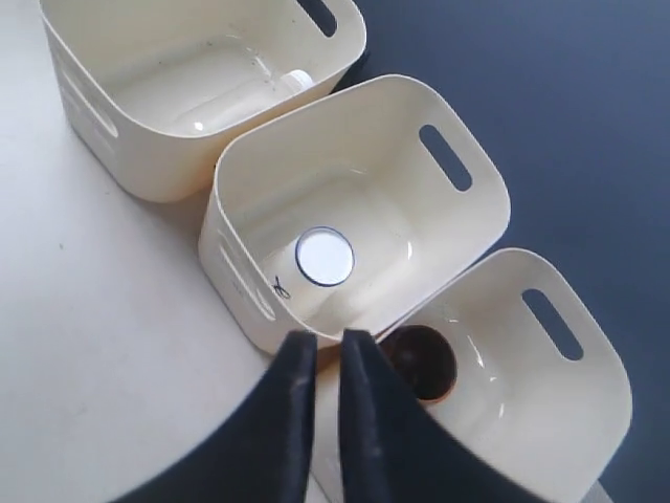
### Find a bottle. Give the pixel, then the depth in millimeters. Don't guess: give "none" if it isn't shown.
[252, 85], 565 millimetres

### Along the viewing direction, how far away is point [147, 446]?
404 millimetres

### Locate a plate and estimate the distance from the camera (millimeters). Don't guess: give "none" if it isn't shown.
none

